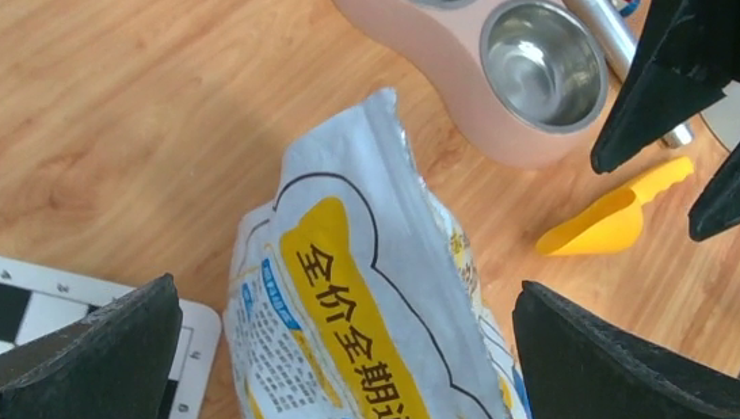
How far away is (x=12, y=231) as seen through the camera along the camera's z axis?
1.308 ft

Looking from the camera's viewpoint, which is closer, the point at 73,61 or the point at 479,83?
the point at 73,61

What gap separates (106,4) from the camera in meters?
0.462

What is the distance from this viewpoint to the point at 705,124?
2.171 feet

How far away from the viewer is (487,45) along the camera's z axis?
51.8 cm

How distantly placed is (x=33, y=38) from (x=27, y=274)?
0.181m

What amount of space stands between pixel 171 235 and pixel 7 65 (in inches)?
6.86

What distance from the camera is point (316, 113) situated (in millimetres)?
502

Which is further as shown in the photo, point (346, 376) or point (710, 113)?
point (710, 113)

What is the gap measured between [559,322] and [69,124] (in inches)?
16.36

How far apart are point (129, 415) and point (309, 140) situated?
125 millimetres

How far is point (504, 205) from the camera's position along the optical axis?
544 mm

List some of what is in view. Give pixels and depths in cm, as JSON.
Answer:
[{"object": "bag", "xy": [374, 336], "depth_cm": 22.2}]

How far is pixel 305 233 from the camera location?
0.227 metres

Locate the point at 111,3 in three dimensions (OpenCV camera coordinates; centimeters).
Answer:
(-20.8, -16.6, 46.4)

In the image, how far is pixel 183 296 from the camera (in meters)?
0.427

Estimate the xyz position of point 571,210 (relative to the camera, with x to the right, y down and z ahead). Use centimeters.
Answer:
(19.3, 0.1, 56.9)
